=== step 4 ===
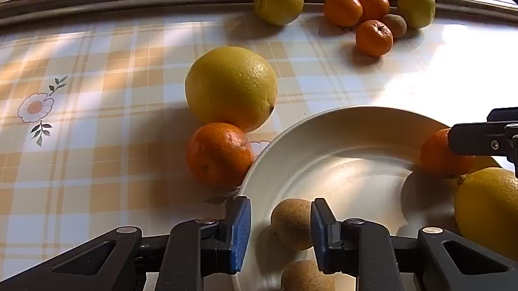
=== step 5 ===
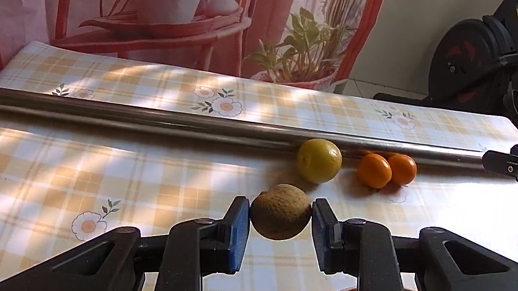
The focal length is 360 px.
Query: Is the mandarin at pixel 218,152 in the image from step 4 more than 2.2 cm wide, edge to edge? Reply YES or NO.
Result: YES
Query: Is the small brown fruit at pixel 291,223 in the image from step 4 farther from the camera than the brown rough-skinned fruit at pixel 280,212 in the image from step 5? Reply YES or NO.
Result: YES
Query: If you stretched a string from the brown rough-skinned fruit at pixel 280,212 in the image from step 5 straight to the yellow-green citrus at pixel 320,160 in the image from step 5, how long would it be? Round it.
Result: approximately 22 cm
